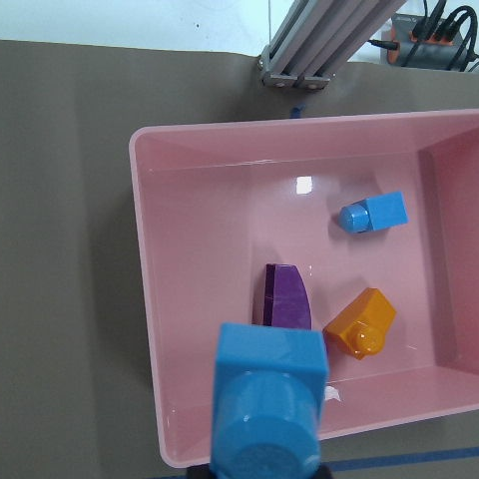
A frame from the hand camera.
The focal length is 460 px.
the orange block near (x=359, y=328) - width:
6.5 centimeters.
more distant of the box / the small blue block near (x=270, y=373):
The box.
